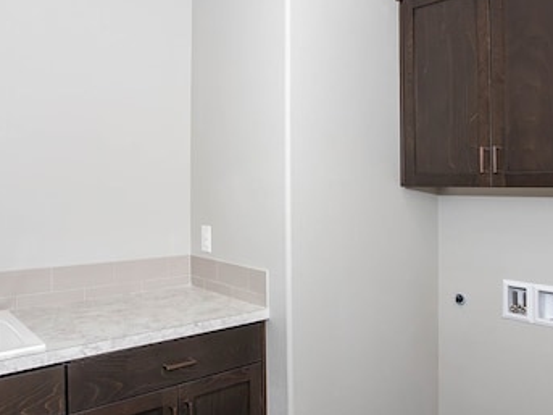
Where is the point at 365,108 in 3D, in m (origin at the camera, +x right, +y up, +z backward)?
(0.41, 0.45, -2.34)

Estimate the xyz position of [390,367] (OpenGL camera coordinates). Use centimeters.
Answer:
(54, -75, -248)

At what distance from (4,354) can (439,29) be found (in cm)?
199

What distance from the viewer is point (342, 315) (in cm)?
228

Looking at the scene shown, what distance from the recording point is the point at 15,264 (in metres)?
2.29

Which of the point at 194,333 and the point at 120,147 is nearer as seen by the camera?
the point at 194,333

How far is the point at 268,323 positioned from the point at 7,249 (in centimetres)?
106

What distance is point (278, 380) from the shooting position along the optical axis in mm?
2160

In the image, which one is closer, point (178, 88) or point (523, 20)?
point (523, 20)

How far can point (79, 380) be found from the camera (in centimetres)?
180

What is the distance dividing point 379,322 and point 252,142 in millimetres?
997

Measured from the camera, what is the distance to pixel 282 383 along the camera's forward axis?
2136 mm

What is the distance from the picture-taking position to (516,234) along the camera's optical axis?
232cm

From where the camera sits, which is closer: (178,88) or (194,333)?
(194,333)

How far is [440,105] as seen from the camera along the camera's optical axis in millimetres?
2254

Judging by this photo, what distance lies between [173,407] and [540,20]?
1.95m

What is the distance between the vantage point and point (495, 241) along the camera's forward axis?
7.89 feet

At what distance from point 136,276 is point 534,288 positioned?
5.90ft

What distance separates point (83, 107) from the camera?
2394 mm

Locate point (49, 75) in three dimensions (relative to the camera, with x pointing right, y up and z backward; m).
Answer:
(-0.92, 0.55, -2.31)

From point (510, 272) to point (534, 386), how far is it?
512 mm
